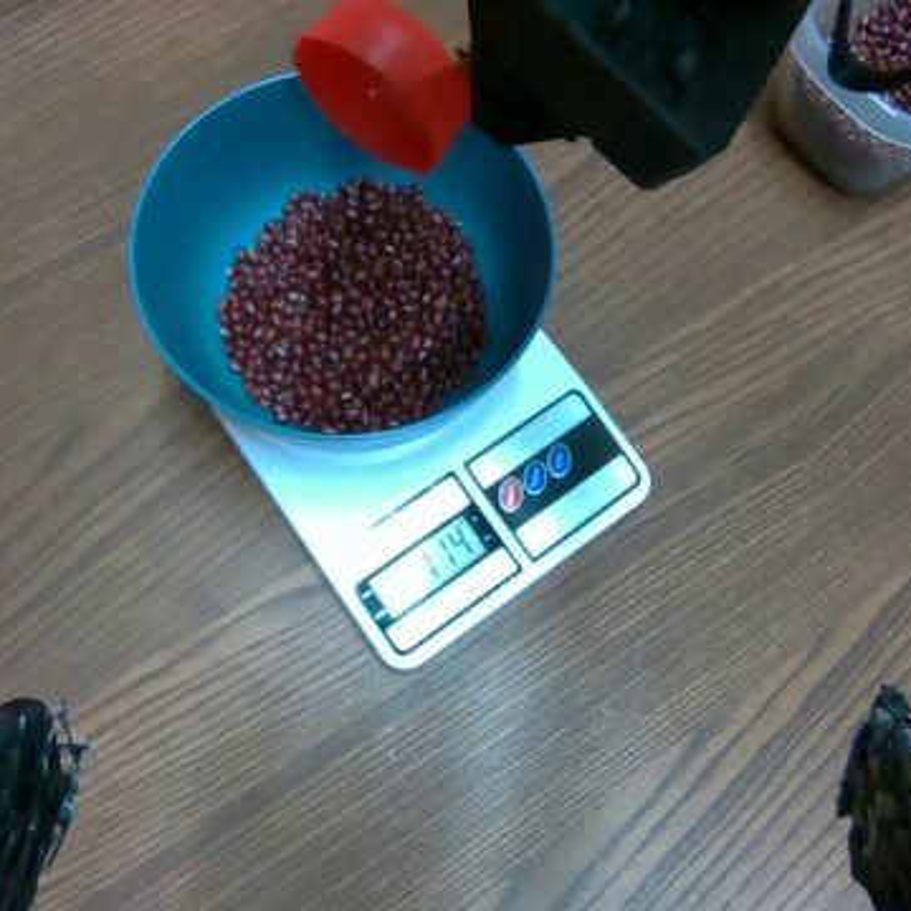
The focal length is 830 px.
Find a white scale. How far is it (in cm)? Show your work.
Location: (439, 520)
Edges: (310, 549), (572, 373)
Size in pixels = √((572 − 310)² + (549 − 373)²) = 316 px
Physical size ≈ 14.9 cm
Depth = focal length × physical size ÷ size in pixels = 830 × 14.9 ÷ 316 = 39.1 cm
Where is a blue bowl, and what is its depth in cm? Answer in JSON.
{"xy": [256, 150], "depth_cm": 36.2}
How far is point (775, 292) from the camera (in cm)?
44.6
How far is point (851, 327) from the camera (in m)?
0.443
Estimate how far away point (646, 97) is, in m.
0.156
